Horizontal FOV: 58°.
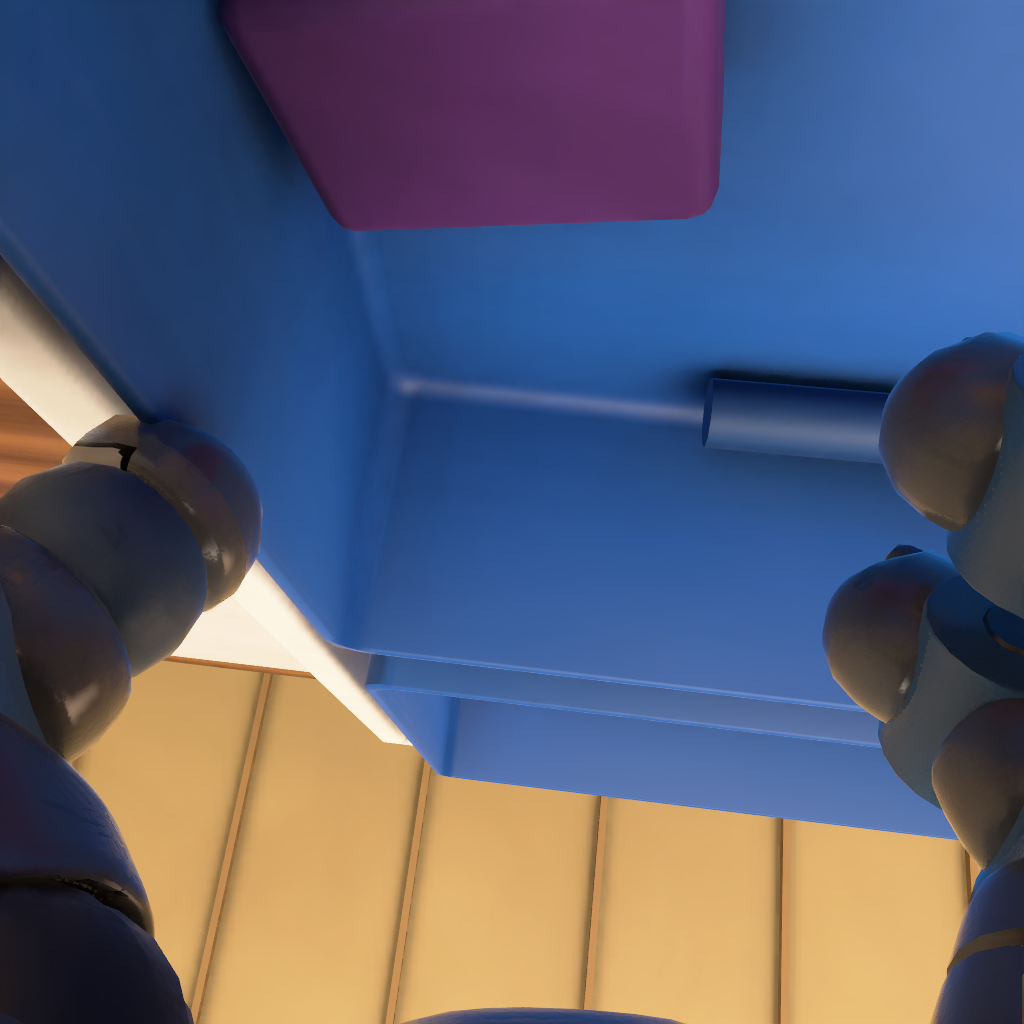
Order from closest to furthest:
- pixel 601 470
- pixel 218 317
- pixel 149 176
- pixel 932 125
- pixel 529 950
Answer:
pixel 149 176, pixel 218 317, pixel 932 125, pixel 601 470, pixel 529 950

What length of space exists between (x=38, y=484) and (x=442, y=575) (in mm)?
127

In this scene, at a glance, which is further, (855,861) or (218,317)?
(855,861)

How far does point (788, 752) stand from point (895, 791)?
58 mm

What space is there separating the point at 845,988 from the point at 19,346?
1.13 metres

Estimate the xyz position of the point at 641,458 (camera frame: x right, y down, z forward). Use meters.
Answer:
(0.032, -0.013, 0.225)

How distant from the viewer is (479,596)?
21.3cm

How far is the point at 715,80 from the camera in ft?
0.35

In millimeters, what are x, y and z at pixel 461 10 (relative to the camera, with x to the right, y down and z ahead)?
(-5, -53, 98)

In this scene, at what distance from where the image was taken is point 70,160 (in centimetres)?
8.0

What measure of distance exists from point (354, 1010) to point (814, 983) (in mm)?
506

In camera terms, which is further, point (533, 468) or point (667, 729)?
point (667, 729)

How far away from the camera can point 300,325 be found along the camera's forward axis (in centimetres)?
15.2

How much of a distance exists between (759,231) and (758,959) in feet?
3.43

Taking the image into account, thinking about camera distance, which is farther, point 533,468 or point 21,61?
point 533,468

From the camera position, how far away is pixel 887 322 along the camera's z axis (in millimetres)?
185

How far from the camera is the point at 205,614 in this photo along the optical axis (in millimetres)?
635

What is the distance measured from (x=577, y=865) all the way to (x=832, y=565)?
3.068ft

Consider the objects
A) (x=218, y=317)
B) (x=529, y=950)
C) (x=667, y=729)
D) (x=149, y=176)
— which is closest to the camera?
(x=149, y=176)

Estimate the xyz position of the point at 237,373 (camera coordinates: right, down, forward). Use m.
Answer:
(-0.037, -0.019, 0.126)

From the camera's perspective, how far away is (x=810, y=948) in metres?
1.03

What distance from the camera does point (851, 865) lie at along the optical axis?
3.483 ft

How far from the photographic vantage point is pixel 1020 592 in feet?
0.30
